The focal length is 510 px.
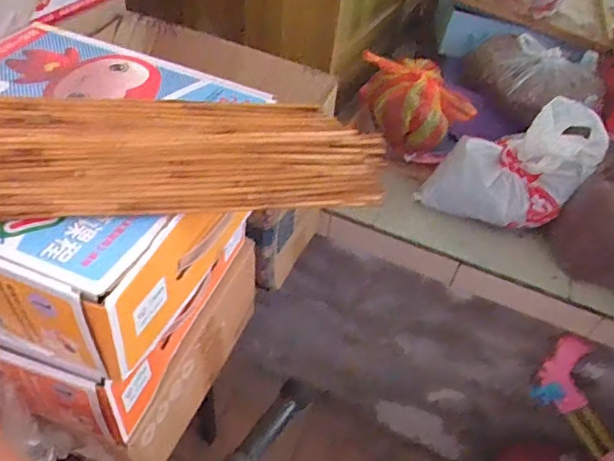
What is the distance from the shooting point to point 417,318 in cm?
113.6

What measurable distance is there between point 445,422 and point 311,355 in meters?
0.382

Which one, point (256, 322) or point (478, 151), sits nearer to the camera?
point (478, 151)

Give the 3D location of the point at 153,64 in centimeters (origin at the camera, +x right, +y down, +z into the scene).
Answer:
(-16.5, -17.9, 55.0)

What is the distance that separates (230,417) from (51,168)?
1129 millimetres

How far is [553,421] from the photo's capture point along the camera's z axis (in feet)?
3.616

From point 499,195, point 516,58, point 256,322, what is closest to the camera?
point 499,195

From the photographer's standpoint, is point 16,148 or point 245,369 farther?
point 245,369

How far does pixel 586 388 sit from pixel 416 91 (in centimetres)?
70.8

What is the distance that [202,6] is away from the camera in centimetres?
98.0

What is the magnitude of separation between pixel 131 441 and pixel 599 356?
0.830 metres

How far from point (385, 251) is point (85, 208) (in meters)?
0.752

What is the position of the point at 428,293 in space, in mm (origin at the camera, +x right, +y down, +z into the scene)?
(250, 130, 1058)

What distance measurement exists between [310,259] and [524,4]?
0.743 m

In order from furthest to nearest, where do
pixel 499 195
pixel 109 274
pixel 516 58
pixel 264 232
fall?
pixel 516 58 > pixel 499 195 > pixel 264 232 > pixel 109 274

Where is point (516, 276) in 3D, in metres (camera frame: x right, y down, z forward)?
(0.367, 0.081, 0.894)

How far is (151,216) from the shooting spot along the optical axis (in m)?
0.385

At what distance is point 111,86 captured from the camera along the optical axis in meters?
0.509

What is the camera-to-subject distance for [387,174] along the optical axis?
3.120 feet

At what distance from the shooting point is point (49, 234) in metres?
0.362

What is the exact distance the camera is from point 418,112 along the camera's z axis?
0.961 meters

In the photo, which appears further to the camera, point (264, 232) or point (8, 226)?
point (264, 232)

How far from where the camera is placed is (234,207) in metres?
0.403
